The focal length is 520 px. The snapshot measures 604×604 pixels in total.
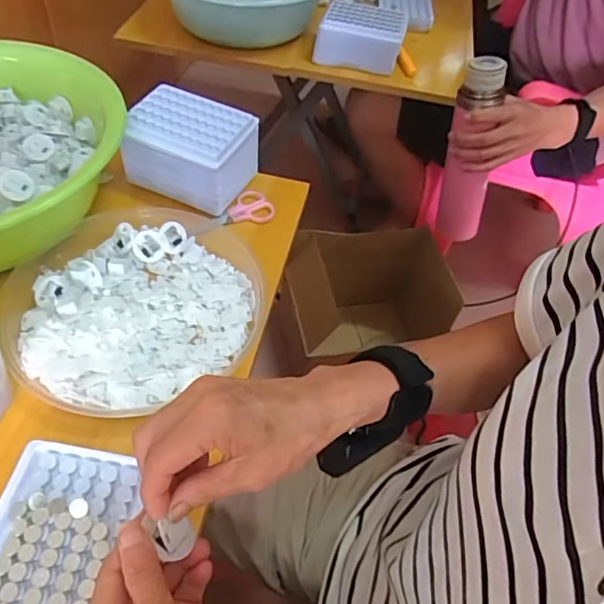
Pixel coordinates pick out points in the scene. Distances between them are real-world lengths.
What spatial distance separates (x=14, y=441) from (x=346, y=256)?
2.350 feet

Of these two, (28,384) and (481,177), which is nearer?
(28,384)

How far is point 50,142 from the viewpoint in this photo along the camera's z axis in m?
0.56

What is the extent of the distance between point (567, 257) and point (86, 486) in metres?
0.36

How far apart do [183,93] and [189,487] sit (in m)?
0.45

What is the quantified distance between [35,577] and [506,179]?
38.94 inches

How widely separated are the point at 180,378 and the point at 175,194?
0.24m

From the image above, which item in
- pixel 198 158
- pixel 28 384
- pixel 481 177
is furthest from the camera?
pixel 481 177

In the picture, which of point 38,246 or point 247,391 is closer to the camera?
point 247,391

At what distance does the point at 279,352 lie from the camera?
0.93 m

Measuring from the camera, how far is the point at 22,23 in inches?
44.10

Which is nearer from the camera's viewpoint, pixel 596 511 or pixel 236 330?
pixel 596 511

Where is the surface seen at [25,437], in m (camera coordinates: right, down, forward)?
(-0.229, 0.112, 0.419)

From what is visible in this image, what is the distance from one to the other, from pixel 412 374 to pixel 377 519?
0.483 ft

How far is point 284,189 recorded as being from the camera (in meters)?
0.65

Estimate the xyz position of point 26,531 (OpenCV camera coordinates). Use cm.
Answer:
(-18.3, 15.2, 33.8)

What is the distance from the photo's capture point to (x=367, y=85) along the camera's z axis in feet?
2.73

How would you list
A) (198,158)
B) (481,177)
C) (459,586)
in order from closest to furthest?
(459,586) < (198,158) < (481,177)

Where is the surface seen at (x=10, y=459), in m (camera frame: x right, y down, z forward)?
(-0.236, 0.127, 0.410)

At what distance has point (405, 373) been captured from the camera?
0.34 meters

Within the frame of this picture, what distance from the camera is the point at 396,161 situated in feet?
3.44

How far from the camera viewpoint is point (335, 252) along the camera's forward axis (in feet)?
3.28

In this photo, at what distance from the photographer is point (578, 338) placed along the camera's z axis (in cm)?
26.5
